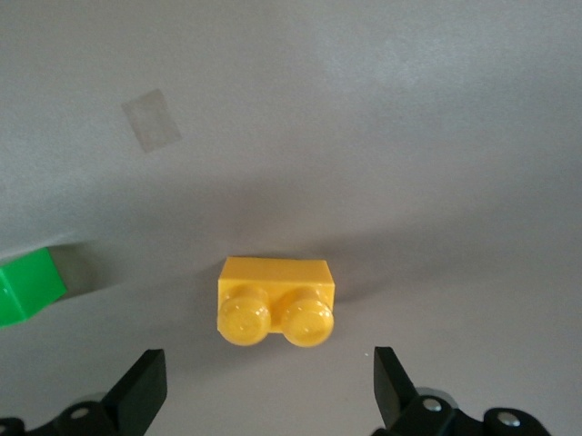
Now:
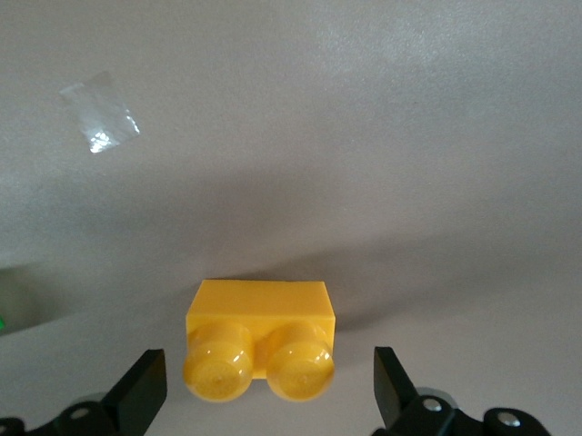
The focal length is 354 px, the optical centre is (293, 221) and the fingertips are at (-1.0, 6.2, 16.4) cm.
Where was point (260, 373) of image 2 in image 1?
[275, 327]
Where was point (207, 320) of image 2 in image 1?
[234, 283]
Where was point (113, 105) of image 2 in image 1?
[162, 115]
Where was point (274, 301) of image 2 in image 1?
[285, 272]
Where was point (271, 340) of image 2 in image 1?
[284, 300]
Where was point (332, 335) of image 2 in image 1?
[332, 298]
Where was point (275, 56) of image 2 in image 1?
[291, 79]
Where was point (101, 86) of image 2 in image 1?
[153, 101]
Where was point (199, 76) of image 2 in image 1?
[230, 94]
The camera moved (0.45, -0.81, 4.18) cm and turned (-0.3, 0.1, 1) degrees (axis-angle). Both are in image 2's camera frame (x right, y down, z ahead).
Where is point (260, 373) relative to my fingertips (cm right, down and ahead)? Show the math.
Same point in image 1: (275, 327)
Lens distortion: small
Corrected for the turn = (275, 327) rotated by (0.3, -0.1, -1) degrees = (276, 325)
Disparity in y = 325 − 373 = -48 px
Pixels from centre = 325 − 221 = 104 px
Depth = (focal length × move down − pixels from centre × move ahead) ÷ disparity = (354 × (-0.81) − 104 × 4.18) ÷ (-48) = (-286.74 − 434.72) ÷ (-48) = -721.46 ÷ (-48) = 15.0 cm
Right of the camera = (x − centre x) × depth ÷ focal length = (260 − 293) × 15.0 ÷ 354 = -1.4 cm
Down from the camera = (y − centre y) × depth ÷ focal length = (373 − 221) × 15.0 ÷ 354 = 6.4 cm
Offset = (right, down, depth) − fingertips = (-1.4, 6.4, 15.0) − (-1.0, 6.2, 16.4) = (-0.4, 0.2, -1.4) cm
Would the fingertips close on that exact spot? yes
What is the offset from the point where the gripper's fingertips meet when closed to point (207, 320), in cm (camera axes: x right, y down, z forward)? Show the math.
Same point in image 1: (234, 283)
Lens distortion: small
Corrected for the turn = (234, 283) rotated by (0.3, -0.1, -1) degrees = (234, 282)
Disparity in y = 282 − 320 = -38 px
Pixels from centre = 282 − 221 = 61 px
Depth = (focal length × move down − pixels from centre × move ahead) ÷ disparity = (354 × (-0.81) − 61 × 4.18) ÷ (-38) = (-286.74 − 254.98) ÷ (-38) = -541.72 ÷ (-38) = 14.3 cm
Right of the camera = (x − centre x) × depth ÷ focal length = (207 − 293) × 14.3 ÷ 354 = -3.5 cm
Down from the camera = (y − centre y) × depth ÷ focal length = (320 − 221) × 14.3 ÷ 354 = 4.0 cm
Offset = (right, down, depth) − fingertips = (-3.5, 4.0, 14.3) − (-1.0, 6.2, 16.4) = (-2.5, -2.2, -2.1) cm
Would the fingertips close on that exact spot? no
